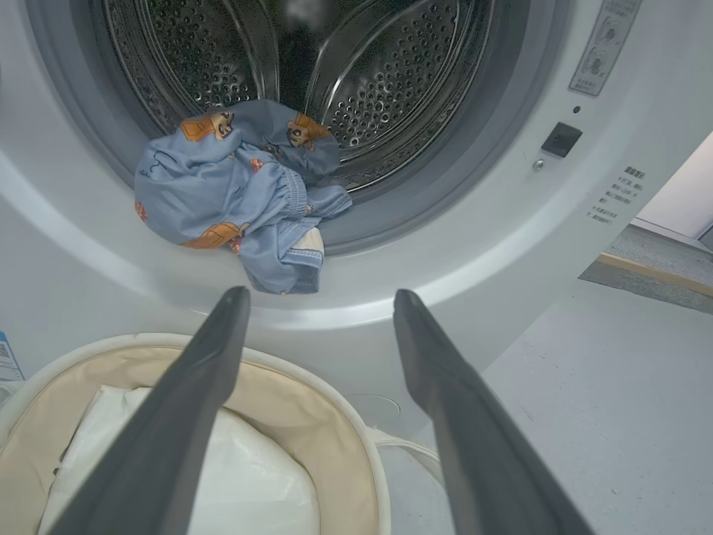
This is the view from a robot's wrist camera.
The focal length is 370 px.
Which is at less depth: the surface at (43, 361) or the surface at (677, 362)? the surface at (43, 361)
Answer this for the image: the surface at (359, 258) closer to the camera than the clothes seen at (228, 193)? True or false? false
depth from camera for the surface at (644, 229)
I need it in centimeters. 133.9cm
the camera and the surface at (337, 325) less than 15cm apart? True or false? false
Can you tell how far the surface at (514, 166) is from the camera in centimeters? 28.1cm
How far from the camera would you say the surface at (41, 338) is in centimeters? 33.4cm
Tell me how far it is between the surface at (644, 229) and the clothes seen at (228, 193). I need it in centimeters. 156.6cm
